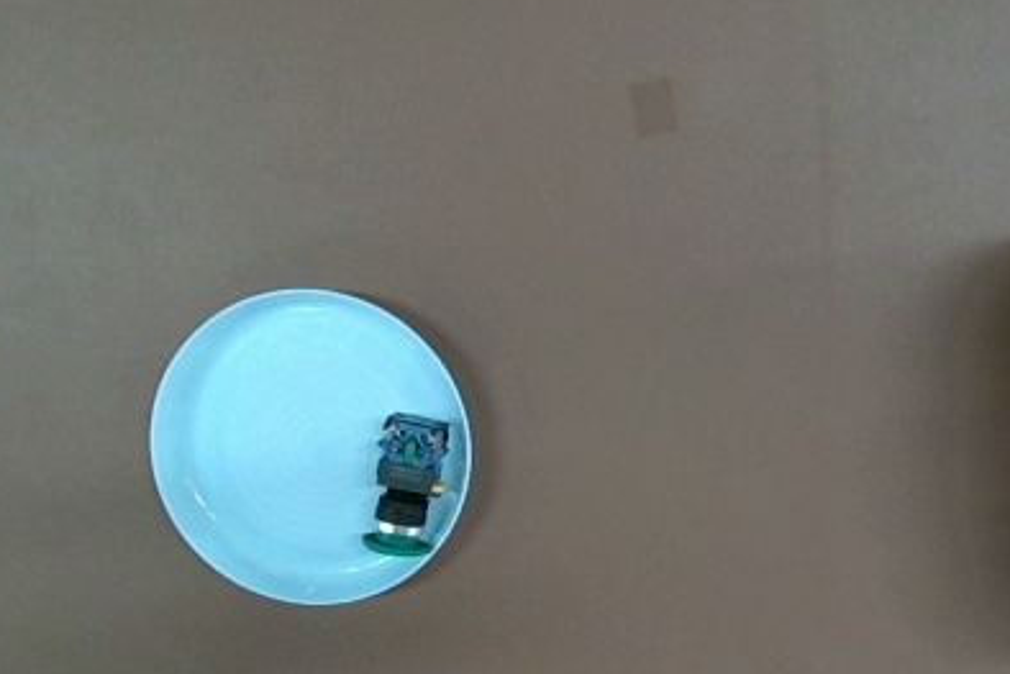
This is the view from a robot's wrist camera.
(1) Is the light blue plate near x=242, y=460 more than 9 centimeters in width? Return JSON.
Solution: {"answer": true}
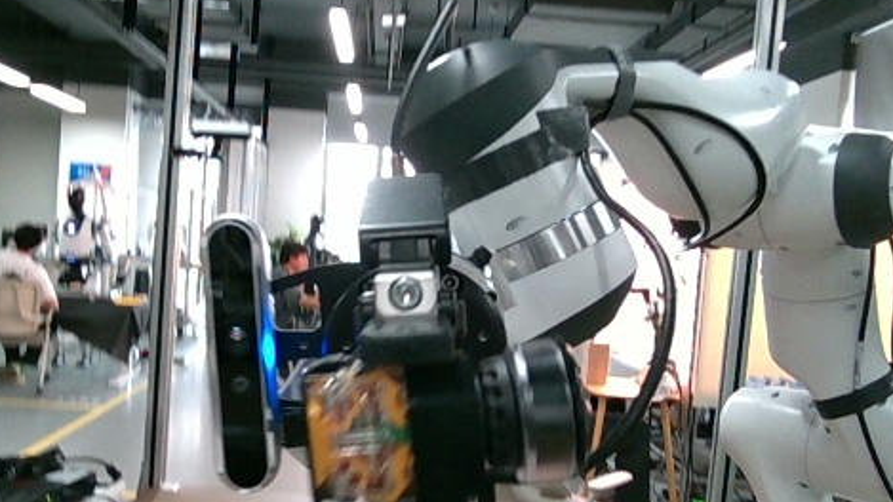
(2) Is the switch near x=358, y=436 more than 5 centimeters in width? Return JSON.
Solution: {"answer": false}
